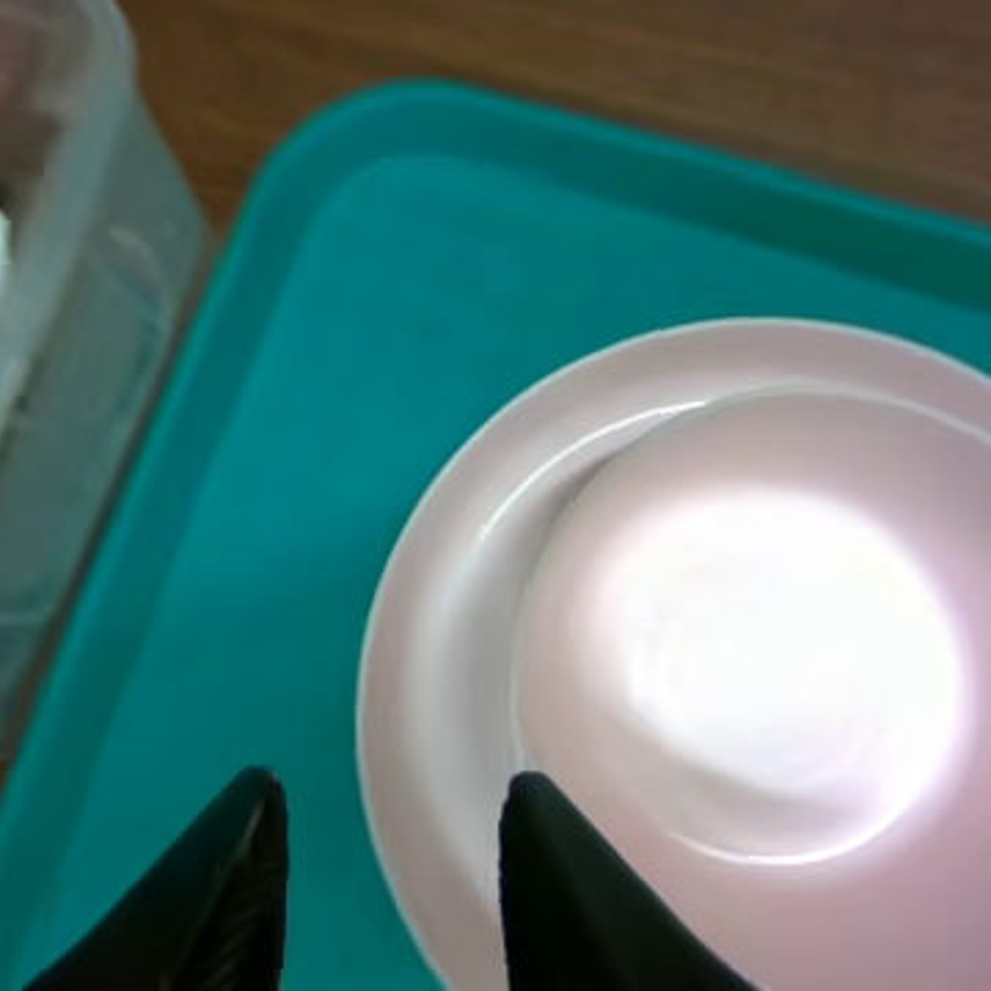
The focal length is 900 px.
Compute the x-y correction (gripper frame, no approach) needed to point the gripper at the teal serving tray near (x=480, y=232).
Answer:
Move the gripper 1.0 inches right and 1.3 inches up.
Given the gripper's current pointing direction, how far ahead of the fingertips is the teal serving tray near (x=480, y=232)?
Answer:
7.2 inches along the approach axis.
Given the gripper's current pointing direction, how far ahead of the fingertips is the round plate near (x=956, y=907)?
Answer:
2.4 inches along the approach axis.
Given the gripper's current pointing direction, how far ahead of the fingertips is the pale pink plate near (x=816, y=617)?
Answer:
4.4 inches along the approach axis.
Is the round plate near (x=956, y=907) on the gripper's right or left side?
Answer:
From what I can see, right.
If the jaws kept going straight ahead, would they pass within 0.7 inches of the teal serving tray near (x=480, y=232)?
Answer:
No.
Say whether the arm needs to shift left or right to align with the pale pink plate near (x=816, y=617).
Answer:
Looks like right.
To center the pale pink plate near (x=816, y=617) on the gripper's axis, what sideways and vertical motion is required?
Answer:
The in-plane displacement from the gripper axis to the pale pink plate near (x=816, y=617) amounts to 4.1 inches right and 1.8 inches down.
